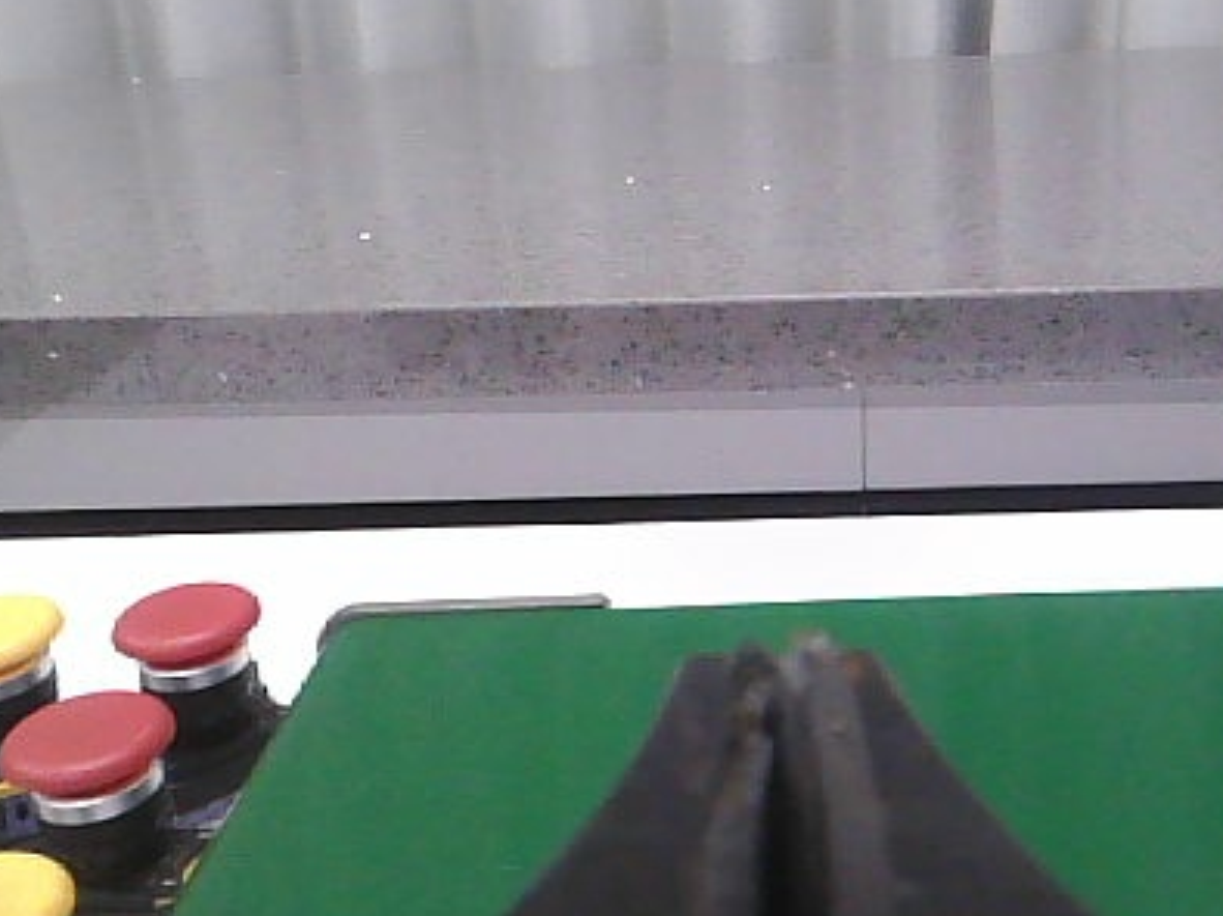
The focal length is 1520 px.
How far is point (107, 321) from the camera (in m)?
0.603
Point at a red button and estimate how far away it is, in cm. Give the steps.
Position in the image: (94, 743)
Endpoints: (1, 745), (166, 745)
Apparent size = 166 - 1 = 165 px
True size ≈ 3.7 cm
Distance from the camera = focal length · true size / apparent size = 1520 · 3.7 / 165 = 34.1 cm
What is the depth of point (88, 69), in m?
1.167
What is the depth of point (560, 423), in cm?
61.9
